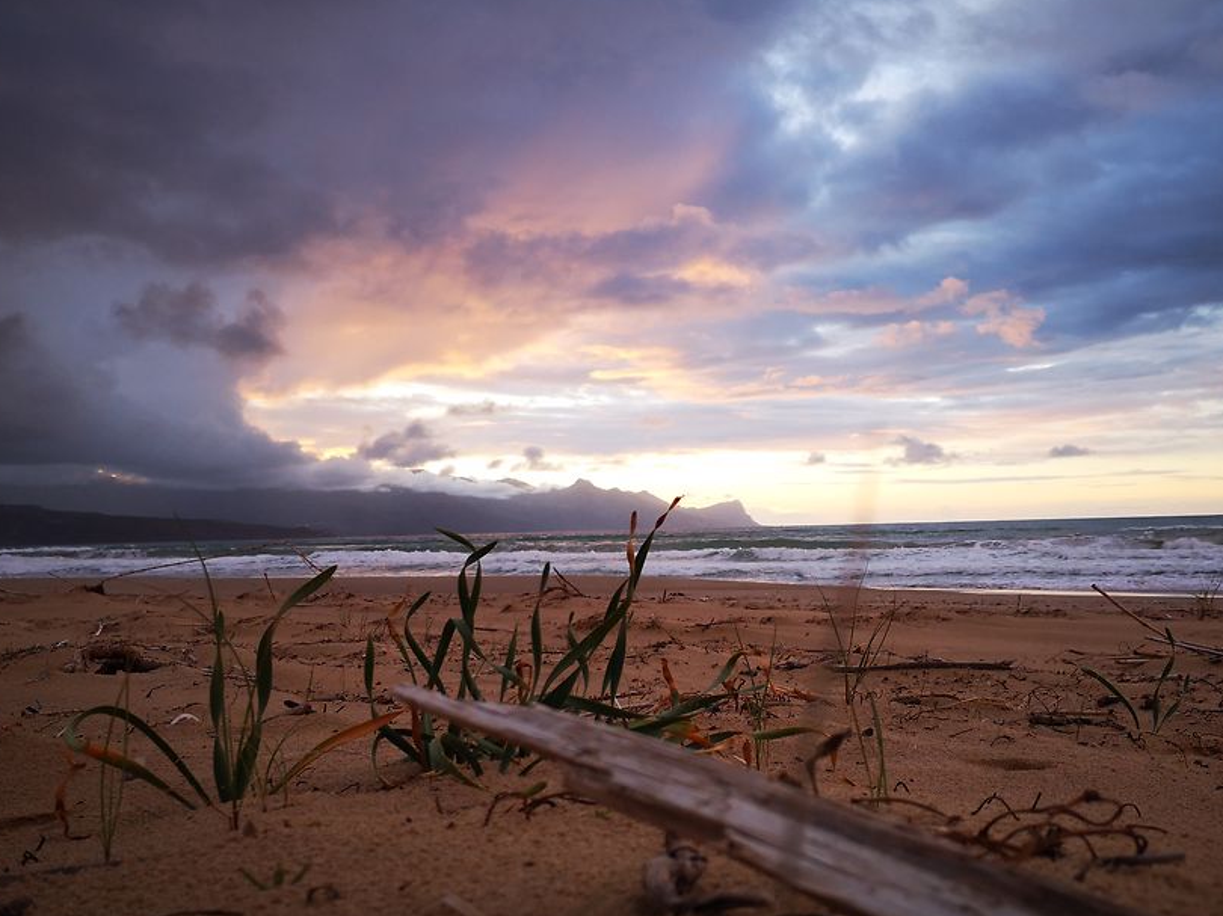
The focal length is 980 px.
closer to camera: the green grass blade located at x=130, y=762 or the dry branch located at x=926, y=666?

The green grass blade

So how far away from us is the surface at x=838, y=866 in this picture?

42.5 cm

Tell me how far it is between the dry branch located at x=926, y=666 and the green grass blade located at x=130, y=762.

113.2 cm

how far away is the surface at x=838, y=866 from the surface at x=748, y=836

4.2 cm

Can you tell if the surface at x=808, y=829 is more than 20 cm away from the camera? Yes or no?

Yes

